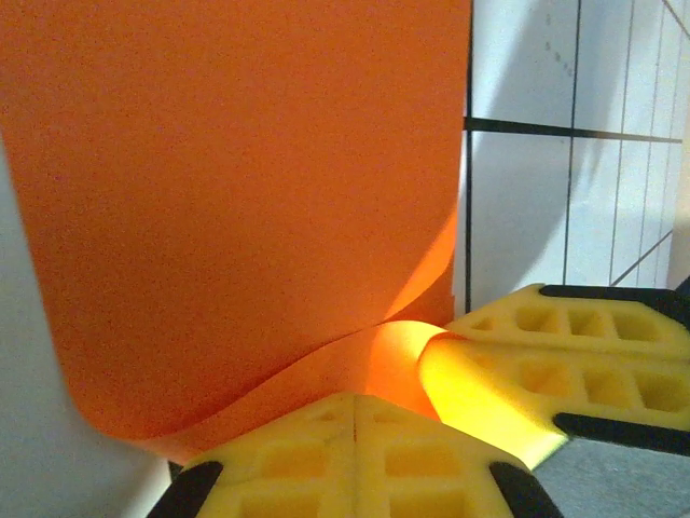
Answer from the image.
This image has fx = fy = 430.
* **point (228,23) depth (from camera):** 69 millimetres
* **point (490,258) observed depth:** 149 millimetres
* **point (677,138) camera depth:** 442 millimetres
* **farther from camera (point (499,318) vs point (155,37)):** point (499,318)
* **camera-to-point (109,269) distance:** 61 millimetres
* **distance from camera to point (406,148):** 107 millimetres
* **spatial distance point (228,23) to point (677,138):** 533 millimetres
